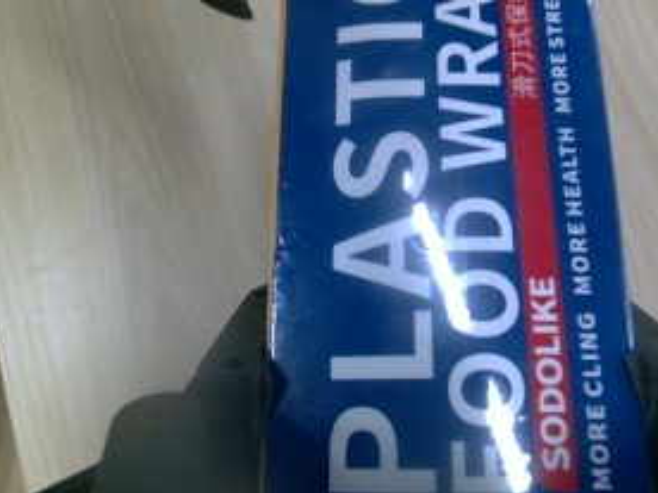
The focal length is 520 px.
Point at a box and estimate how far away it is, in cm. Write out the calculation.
Location: (456, 460)
Edges: (272, 285), (623, 285)
Apparent span = 623 − 272 = 351 px
True span ≈ 4.4 cm
Depth = focal length × true span / apparent span = 520 × 4.4 / 351 = 6.5 cm
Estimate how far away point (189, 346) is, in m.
0.210
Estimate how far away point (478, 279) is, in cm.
6.5
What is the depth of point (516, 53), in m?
0.072
